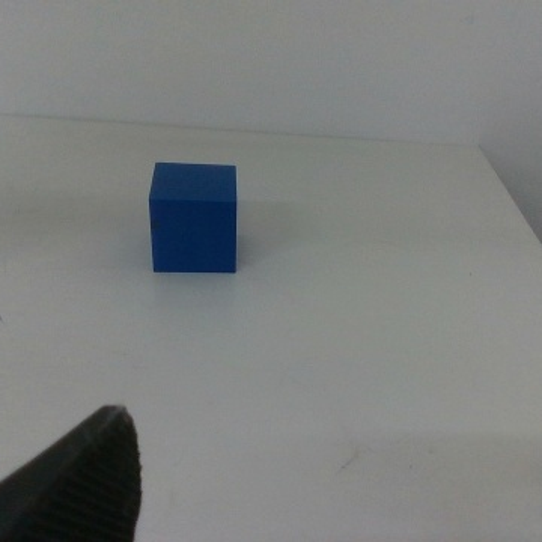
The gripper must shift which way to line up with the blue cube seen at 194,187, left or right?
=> Left
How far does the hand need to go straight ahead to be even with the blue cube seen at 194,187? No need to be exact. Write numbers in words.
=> Thirty-one centimetres
